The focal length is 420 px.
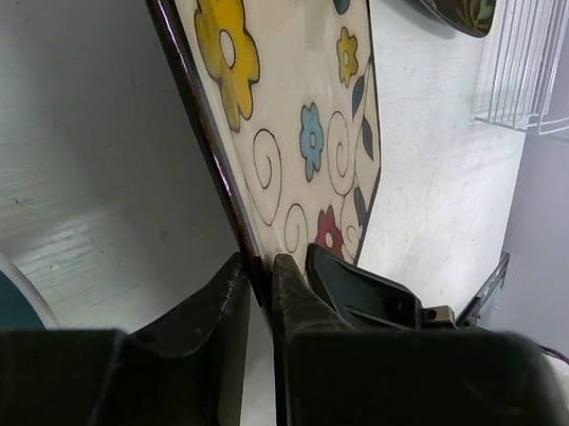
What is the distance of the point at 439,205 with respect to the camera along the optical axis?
0.490 metres

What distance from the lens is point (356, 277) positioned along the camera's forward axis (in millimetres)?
223

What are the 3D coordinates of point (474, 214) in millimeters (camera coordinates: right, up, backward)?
(285, -2, -626)

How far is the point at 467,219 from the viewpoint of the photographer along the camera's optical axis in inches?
23.86

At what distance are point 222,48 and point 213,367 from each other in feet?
0.302

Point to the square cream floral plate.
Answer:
(296, 117)

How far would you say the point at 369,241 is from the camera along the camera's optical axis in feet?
1.204

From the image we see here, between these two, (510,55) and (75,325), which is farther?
(510,55)

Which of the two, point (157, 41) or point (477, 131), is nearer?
point (157, 41)

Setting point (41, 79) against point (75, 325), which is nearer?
point (41, 79)

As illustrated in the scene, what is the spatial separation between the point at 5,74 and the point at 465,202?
559 millimetres

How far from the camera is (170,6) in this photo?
0.096 metres

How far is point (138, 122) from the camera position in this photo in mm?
171

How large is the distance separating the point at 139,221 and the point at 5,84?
0.240 feet

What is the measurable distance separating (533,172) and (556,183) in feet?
0.147

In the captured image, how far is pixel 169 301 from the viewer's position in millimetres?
208

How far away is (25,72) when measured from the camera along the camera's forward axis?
0.135 m

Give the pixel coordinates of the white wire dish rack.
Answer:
(545, 59)

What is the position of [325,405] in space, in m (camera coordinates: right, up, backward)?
(0.003, -0.014, -0.030)
